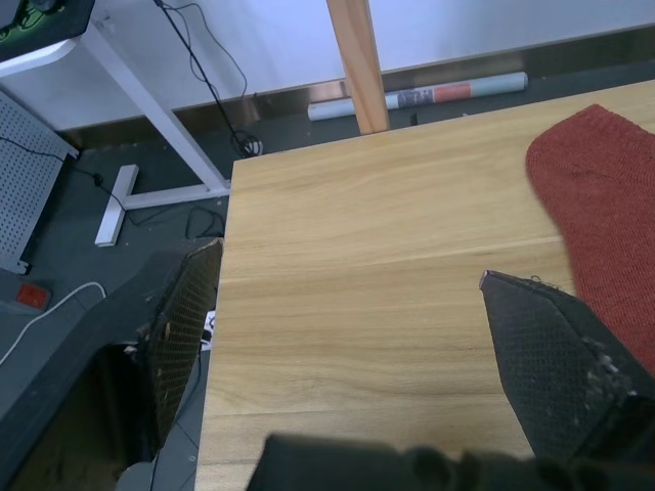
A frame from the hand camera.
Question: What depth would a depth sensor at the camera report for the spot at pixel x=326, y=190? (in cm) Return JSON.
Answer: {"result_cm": 28.1}

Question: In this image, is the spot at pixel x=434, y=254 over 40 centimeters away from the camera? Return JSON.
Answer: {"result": false}

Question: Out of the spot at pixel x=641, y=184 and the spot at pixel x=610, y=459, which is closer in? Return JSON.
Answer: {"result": "spot at pixel x=610, y=459"}

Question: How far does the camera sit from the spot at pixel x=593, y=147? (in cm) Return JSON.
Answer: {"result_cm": 22.6}

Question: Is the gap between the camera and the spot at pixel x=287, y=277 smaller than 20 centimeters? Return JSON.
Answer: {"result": false}

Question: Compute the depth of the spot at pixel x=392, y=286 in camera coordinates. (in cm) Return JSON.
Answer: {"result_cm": 23.2}

